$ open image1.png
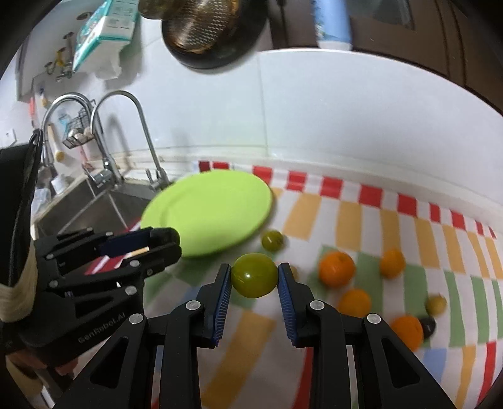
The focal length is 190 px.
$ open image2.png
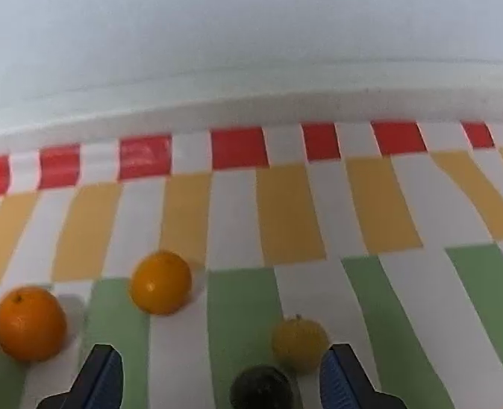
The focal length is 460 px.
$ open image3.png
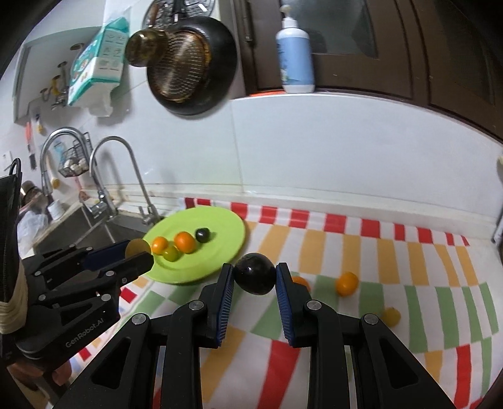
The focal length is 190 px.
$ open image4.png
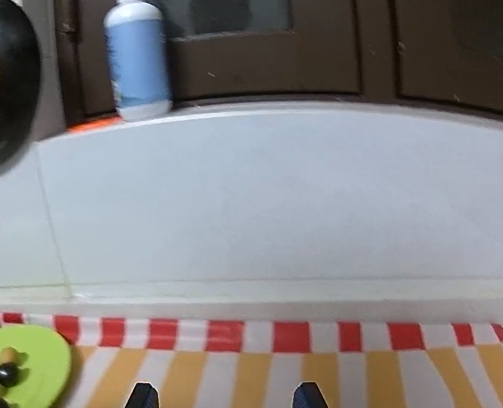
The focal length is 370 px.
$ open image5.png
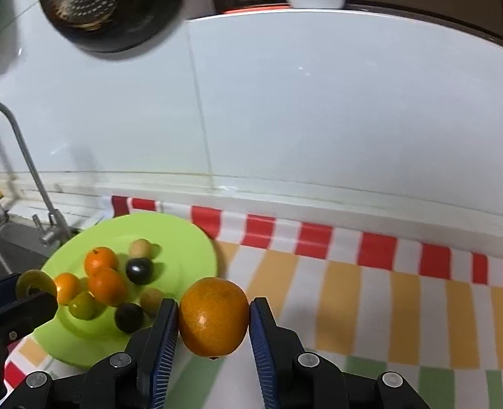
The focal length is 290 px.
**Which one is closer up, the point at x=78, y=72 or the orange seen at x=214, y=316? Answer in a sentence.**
Comparing the point at x=78, y=72 and the orange seen at x=214, y=316, the smaller distance from the camera belongs to the orange seen at x=214, y=316.

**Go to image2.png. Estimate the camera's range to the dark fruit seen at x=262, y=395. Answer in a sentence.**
Along the camera's viewing axis, the dark fruit seen at x=262, y=395 is 17.5 centimetres out.

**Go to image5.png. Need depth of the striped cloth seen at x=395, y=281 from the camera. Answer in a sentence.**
The camera sees the striped cloth seen at x=395, y=281 at a depth of 26.6 centimetres.

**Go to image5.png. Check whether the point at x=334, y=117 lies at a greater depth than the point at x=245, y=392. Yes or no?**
Yes

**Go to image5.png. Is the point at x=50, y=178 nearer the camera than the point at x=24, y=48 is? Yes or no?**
No

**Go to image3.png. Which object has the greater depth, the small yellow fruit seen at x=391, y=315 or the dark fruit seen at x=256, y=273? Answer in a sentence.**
Checking the small yellow fruit seen at x=391, y=315 against the dark fruit seen at x=256, y=273, the farther from the camera turns out to be the small yellow fruit.

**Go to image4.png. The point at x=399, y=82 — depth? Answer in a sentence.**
The estimated depth of the point at x=399, y=82 from the camera is 39.9 centimetres.

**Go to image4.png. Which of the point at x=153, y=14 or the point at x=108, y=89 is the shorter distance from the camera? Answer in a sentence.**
Out of the point at x=153, y=14 and the point at x=108, y=89, closest to the camera is the point at x=153, y=14.

